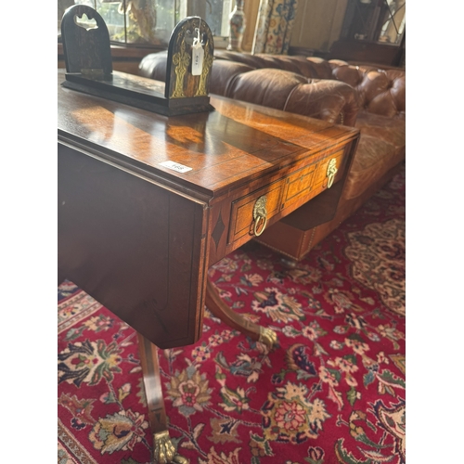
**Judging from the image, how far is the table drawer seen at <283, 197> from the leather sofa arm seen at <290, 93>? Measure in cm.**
75 centimetres

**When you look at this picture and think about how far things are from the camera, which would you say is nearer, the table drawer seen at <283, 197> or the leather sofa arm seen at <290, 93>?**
The table drawer

